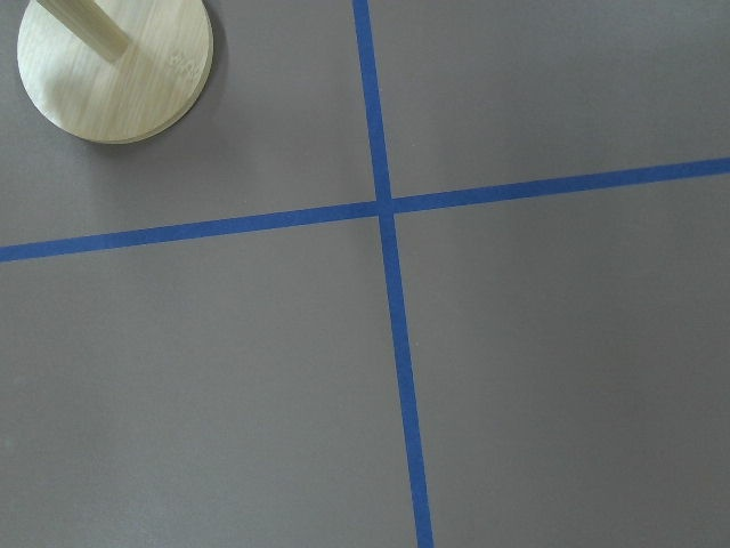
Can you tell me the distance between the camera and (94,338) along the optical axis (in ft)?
1.14

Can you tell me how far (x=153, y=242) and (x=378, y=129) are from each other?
164 millimetres

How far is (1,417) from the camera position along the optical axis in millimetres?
347

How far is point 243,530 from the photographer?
0.34m

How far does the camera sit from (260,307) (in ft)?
1.13

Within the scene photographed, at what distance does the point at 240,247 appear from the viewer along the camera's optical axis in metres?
0.35

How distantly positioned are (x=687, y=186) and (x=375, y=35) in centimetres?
22.2

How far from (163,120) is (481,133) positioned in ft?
0.67

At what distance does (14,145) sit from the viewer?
1.160ft

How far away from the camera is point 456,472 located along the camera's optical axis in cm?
33.6

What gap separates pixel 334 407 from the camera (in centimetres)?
34.0

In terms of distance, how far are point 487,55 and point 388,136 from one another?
0.08 meters

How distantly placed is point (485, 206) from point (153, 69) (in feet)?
0.76

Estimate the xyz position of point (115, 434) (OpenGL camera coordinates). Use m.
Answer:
(-0.162, -0.102, -0.344)

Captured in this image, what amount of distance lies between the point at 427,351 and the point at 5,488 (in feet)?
0.95

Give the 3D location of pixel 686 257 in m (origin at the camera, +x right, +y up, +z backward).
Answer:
(0.203, 0.012, -0.335)

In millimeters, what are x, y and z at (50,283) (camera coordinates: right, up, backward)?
(-208, -4, -349)

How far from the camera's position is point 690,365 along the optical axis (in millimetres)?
332
